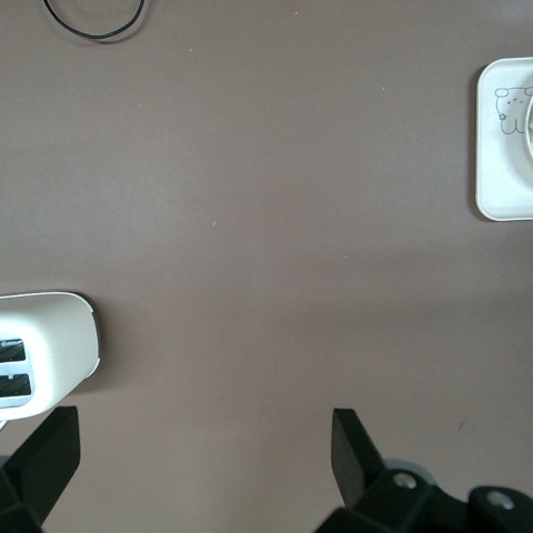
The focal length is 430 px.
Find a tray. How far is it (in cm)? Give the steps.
Pixel: (513, 191)
Edge pixels: (522, 58), (531, 218)
Size in the image = sqrt((531 - 522)^2 + (218 - 58)^2) = 160 px
Actual size: about 22.3 cm
Depth = focal length * actual size / size in the image = 430 * 22.3 / 160 = 59.9 cm
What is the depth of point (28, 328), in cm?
49.5
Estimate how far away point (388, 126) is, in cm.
61.0
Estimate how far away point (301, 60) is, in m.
0.60
